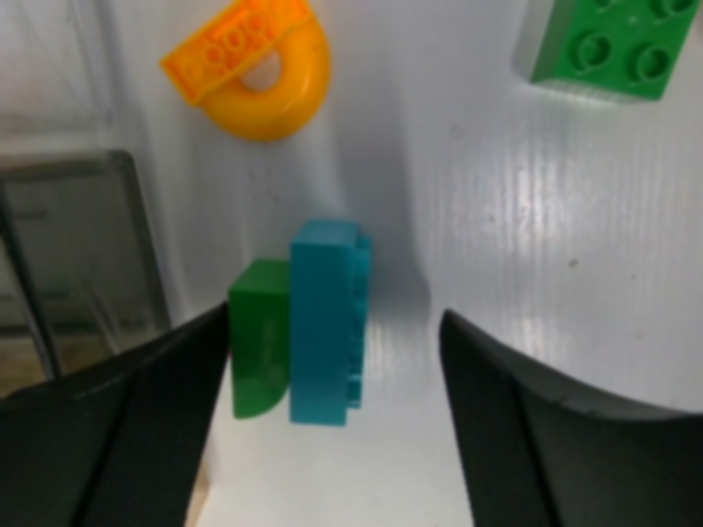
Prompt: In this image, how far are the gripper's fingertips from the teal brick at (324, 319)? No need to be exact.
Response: Approx. 20 mm

